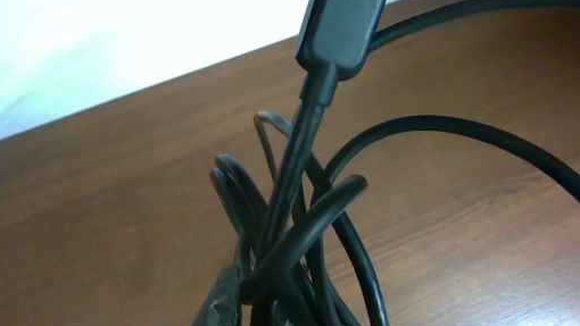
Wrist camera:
Query: What's the camera depth reading for the spot at pixel [549, 134]? I need it in cm. No need to be exact. Answer in JSON.
Result: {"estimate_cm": 65}
Query: Please give distance of the spot at pixel [137, 251] from the spot at pixel [55, 301]. I need it in cm. No need to be exact. Answer in JSON.
Result: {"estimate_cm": 12}
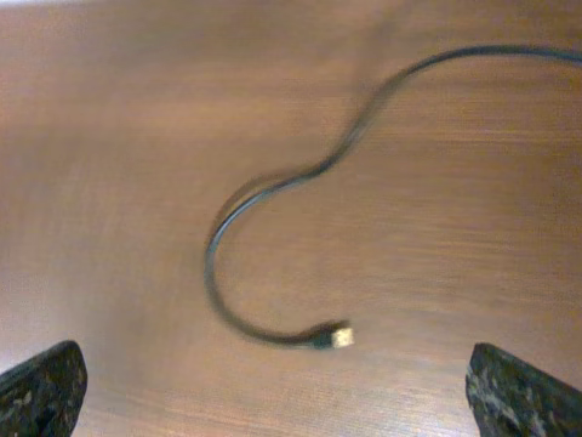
Query: What's the camera depth reading for the spot at pixel [46, 296]? I need it in cm. No need to be exact. Answer in JSON.
Result: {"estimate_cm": 38}
Query: Please give distance of the spot at pixel [340, 142] from the spot at pixel [399, 51]. I need it in cm. No need to be exact. Answer in JSON.
Result: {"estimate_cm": 10}
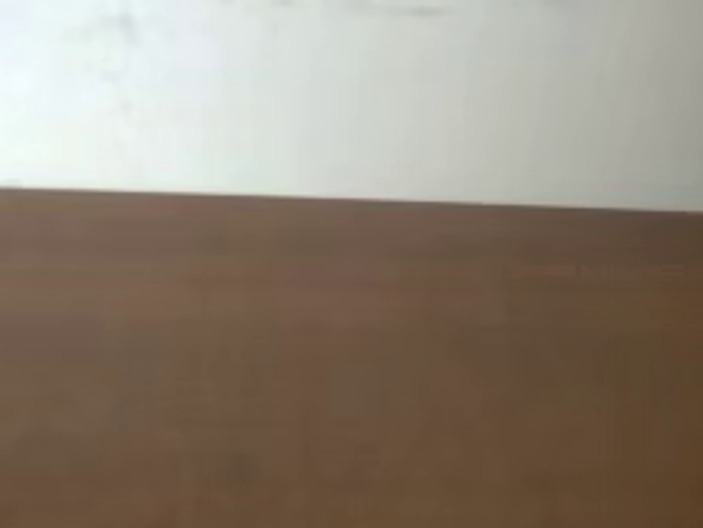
Query: What's the camera depth reading for the spot at pixel [340, 350]? I need it in cm. No need to be exact. Answer in JSON.
Result: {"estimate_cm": 47}
Query: Please give distance of the spot at pixel [522, 363] from the spot at pixel [621, 116]. I need it in cm. No need to be exact. Answer in JSON.
Result: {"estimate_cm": 21}
